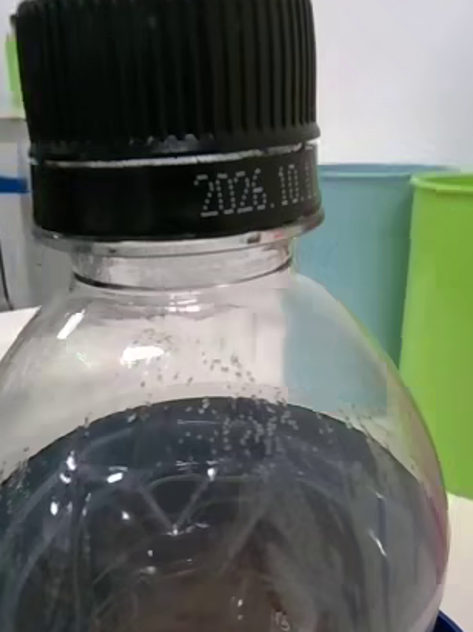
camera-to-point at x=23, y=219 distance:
104.6 inches.
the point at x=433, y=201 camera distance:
16.7 inches.
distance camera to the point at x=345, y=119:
30.0 inches.
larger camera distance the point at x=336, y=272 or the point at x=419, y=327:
The point at x=336, y=272.
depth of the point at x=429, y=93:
25.4 inches.
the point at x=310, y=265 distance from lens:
22.6 inches.
